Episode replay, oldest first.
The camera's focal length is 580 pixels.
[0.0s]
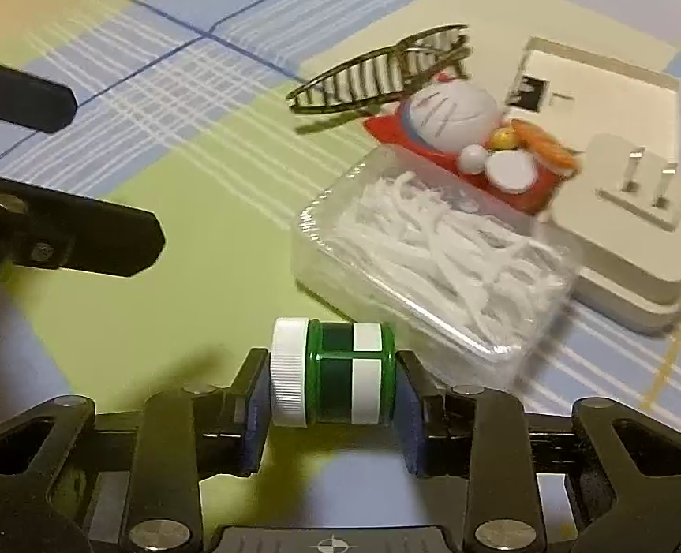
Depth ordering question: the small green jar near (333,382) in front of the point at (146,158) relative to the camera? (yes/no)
Yes
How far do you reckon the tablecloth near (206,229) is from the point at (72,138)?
101 mm
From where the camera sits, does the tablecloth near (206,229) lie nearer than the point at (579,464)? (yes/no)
No
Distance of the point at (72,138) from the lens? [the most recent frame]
264 mm
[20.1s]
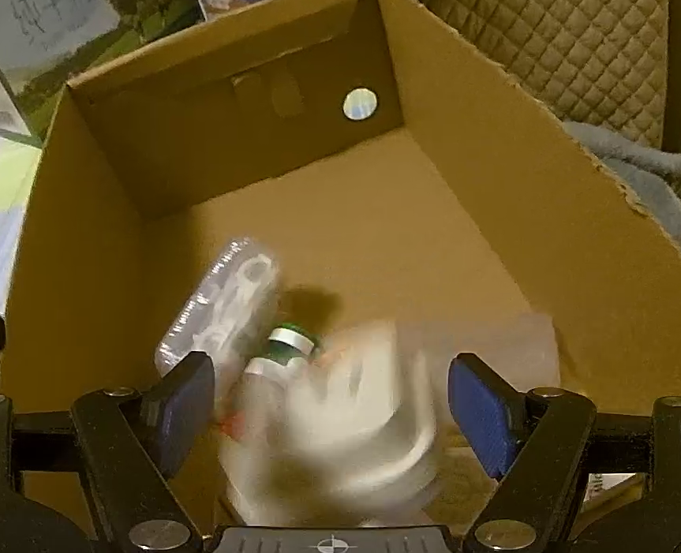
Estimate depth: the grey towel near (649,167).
681 mm
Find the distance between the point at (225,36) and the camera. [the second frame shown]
340 mm
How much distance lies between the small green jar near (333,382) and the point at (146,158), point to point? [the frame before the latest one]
164 mm
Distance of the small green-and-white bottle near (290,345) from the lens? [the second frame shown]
286 mm
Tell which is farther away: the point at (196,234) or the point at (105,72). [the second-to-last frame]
The point at (105,72)
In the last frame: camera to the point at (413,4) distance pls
289 mm
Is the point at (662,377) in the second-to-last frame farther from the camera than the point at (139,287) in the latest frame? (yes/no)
No
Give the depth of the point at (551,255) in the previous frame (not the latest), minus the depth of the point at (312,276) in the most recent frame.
-173 mm
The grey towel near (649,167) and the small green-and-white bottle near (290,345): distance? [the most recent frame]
602 mm
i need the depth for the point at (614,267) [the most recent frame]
189 mm
